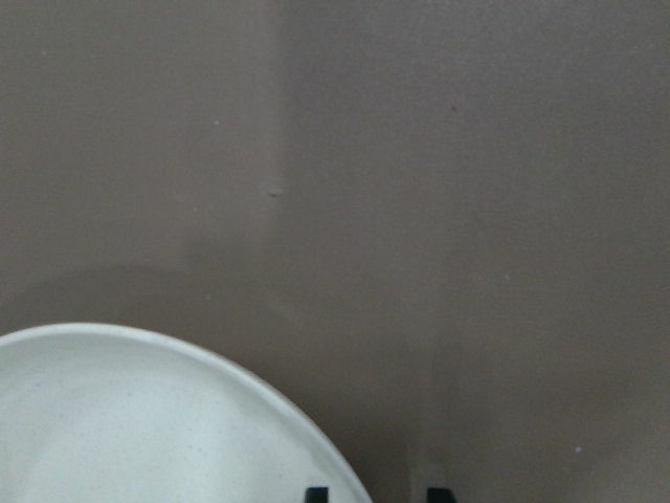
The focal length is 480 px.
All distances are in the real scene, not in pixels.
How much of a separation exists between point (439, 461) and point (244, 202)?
107 millimetres

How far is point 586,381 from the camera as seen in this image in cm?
14.8

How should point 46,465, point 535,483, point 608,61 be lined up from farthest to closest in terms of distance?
point 46,465, point 535,483, point 608,61

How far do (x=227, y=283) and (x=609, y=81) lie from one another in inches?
5.17

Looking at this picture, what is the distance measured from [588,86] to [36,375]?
0.20 m

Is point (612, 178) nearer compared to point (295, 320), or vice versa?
point (612, 178)

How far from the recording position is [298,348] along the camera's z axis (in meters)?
0.16

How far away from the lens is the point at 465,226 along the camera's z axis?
0.486 ft

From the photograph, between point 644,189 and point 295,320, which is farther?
point 295,320

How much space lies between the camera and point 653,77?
5.24 inches

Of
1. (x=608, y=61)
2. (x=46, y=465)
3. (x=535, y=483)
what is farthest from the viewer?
(x=46, y=465)

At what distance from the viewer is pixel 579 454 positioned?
5.95 inches

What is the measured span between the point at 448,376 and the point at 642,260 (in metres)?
0.07

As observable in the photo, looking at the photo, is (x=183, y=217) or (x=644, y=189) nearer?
(x=644, y=189)

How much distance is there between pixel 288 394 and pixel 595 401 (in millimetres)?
98

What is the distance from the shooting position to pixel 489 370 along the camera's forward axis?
0.15 m

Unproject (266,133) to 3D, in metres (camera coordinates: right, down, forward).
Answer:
(-0.022, -0.037, 0.155)

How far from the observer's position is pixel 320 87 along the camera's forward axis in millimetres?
150

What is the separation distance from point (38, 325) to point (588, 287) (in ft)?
0.63

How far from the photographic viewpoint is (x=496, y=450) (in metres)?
0.16

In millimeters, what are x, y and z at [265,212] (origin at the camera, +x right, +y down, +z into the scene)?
(-23, -12, 159)

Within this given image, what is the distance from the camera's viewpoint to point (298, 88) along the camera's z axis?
151 mm

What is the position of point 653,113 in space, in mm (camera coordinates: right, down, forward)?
(88, -38, 134)
